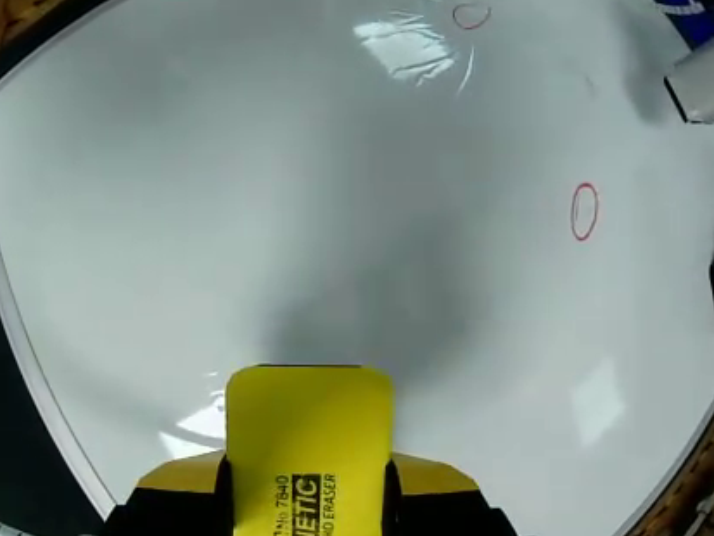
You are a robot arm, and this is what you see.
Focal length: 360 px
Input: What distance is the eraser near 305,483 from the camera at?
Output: 8.3 centimeters
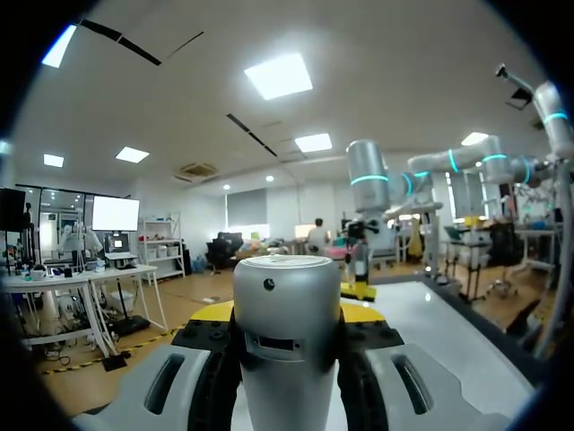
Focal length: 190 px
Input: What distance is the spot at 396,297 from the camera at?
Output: 54.3 centimeters
